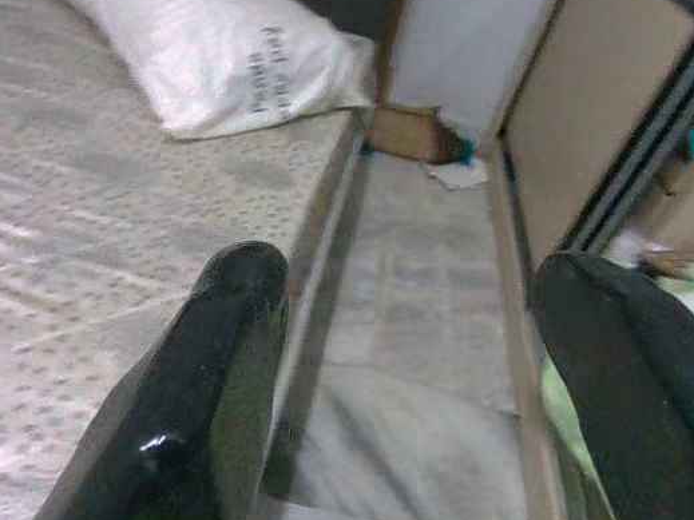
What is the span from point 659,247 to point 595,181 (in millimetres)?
166

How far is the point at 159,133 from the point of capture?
753 mm

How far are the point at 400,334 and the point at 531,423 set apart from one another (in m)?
0.300

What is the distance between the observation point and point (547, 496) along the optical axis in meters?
0.873

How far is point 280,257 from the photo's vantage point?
0.102m

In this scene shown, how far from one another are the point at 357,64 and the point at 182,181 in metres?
0.384

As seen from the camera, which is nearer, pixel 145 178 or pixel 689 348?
pixel 689 348

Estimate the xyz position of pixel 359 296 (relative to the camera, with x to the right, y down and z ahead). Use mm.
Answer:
(26, 76, 1174)

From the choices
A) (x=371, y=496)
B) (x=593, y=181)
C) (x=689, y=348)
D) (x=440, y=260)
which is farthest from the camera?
(x=440, y=260)

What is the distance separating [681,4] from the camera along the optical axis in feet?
2.794

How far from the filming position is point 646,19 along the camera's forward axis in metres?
0.947

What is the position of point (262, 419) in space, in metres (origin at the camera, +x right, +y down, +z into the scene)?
(-0.013, 0.025, 0.087)

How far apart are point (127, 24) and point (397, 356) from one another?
0.738 meters

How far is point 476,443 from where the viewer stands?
984 millimetres

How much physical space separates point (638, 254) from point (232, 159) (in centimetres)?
70.7

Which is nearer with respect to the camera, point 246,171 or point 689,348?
point 689,348

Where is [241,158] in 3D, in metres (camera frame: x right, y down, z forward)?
(-0.145, -0.140, 0.753)

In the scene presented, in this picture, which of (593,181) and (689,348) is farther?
(593,181)

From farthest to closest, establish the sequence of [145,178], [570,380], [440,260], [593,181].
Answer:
[440,260]
[593,181]
[145,178]
[570,380]

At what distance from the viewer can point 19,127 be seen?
0.696m

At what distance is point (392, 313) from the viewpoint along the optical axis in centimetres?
115.9

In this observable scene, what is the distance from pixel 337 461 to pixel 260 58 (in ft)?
2.121

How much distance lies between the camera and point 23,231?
574 mm
